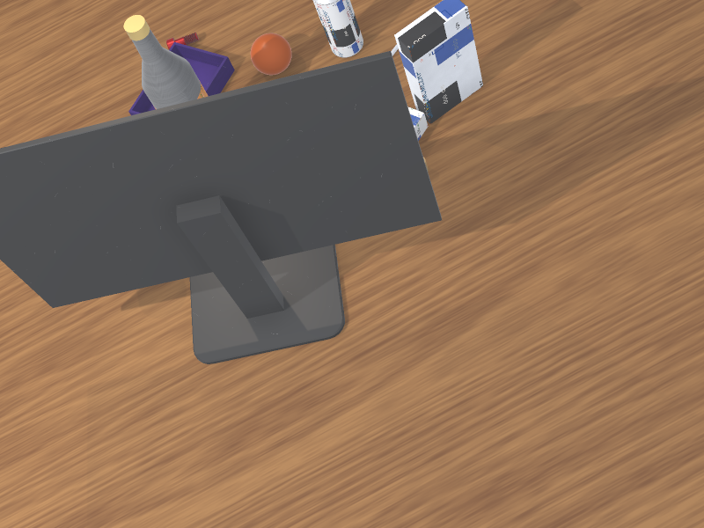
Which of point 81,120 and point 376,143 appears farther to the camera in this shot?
point 81,120

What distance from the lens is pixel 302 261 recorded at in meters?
1.527

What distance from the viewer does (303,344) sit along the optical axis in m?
1.472

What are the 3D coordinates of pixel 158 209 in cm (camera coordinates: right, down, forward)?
(-23.4, -6.7, 128.9)

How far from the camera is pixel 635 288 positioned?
4.598 ft

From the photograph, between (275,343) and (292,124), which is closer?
(292,124)

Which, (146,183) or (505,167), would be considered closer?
(146,183)

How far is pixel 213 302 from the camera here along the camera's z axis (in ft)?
5.015

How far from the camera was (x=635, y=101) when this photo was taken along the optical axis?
5.044ft

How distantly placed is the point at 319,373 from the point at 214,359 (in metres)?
0.153

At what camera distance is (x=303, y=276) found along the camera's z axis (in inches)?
59.63

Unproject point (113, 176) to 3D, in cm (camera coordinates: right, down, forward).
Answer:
(-27.3, -10.0, 122.2)

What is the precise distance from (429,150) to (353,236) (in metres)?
0.251

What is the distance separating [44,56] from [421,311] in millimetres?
860

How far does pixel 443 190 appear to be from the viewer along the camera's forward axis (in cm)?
154.1

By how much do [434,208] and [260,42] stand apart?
1.583 feet

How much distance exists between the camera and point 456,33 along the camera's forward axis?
1.486 metres
